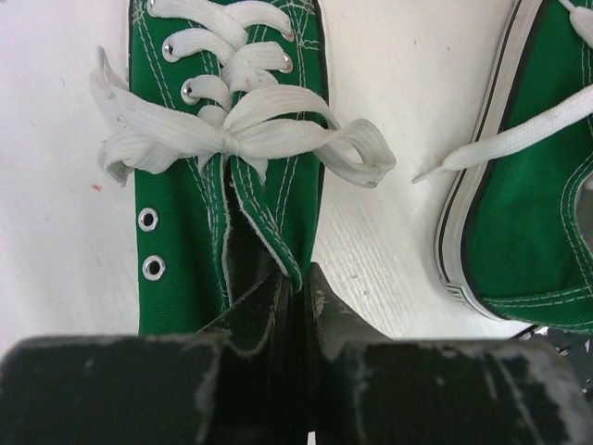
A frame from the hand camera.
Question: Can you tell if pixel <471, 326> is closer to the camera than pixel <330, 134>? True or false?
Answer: False

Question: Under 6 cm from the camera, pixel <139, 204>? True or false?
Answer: False

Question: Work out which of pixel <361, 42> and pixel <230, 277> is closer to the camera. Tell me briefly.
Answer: That would be pixel <230, 277>.

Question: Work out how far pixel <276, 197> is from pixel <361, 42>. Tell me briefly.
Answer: 13.3 cm

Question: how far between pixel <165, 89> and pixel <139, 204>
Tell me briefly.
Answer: Close to 4.0 cm.

